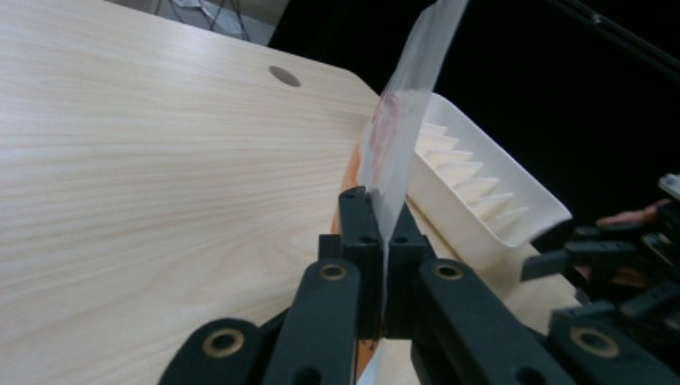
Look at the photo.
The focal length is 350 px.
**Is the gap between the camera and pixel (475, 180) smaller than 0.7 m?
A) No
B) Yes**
B

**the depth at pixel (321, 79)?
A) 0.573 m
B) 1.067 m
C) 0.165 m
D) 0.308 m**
A

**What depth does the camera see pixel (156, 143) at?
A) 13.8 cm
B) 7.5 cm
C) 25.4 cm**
C

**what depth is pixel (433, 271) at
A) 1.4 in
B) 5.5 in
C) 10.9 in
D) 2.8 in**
D

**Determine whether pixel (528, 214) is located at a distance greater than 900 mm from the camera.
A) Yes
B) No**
B

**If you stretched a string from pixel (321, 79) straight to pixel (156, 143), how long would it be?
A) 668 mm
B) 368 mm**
B

